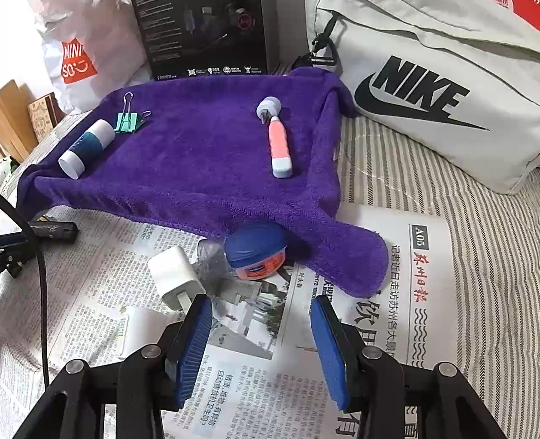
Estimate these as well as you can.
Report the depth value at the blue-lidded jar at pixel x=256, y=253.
~14.4cm
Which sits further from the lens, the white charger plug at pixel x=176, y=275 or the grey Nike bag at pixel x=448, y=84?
the grey Nike bag
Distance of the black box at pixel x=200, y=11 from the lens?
~28.6cm
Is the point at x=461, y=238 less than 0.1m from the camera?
no
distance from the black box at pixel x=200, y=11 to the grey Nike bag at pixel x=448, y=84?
~33.5cm
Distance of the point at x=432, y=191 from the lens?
~20.9cm
